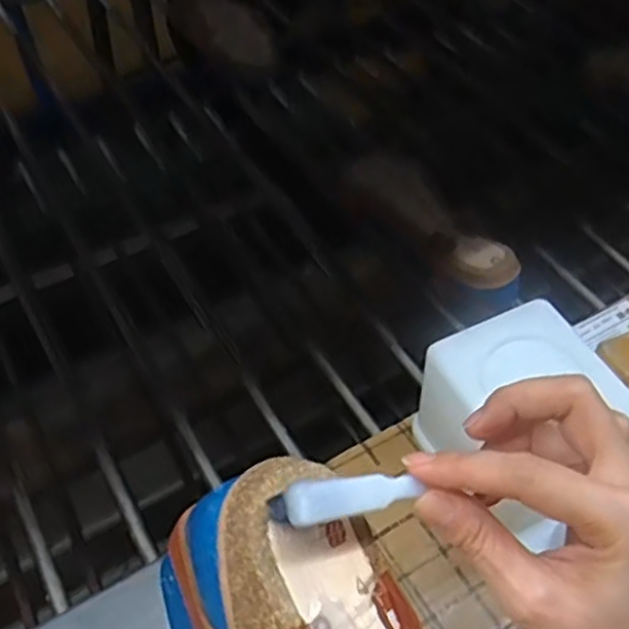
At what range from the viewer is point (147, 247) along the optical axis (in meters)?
0.950

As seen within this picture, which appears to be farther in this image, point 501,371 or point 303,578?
point 501,371

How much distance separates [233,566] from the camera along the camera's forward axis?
0.789 ft

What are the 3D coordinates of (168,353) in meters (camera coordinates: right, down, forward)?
(-0.181, 0.050, 0.945)

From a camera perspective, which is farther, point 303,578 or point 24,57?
point 24,57

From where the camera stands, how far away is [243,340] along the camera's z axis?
3.216ft

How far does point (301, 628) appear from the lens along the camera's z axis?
235 mm

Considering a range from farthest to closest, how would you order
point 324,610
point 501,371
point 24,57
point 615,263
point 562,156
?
1. point 24,57
2. point 562,156
3. point 615,263
4. point 501,371
5. point 324,610

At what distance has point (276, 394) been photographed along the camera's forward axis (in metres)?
0.983

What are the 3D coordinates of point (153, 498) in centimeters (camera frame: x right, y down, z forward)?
(-17.6, 20.4, 82.9)

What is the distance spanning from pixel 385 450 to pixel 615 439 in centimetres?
27.7

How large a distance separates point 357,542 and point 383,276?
2.277ft

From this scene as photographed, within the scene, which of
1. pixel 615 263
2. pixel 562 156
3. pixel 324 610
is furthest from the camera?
pixel 562 156

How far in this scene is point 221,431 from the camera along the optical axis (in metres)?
0.903

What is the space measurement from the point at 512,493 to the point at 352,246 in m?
0.728

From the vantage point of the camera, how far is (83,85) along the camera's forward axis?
3.067 ft

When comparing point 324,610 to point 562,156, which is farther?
point 562,156

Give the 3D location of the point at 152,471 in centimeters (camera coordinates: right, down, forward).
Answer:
(-18.5, 18.2, 86.7)

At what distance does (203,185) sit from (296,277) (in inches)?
6.51

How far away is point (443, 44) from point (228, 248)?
0.419 m

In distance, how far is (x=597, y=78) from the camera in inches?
34.43

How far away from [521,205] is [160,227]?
1.512 ft

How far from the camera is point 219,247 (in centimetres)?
96.6
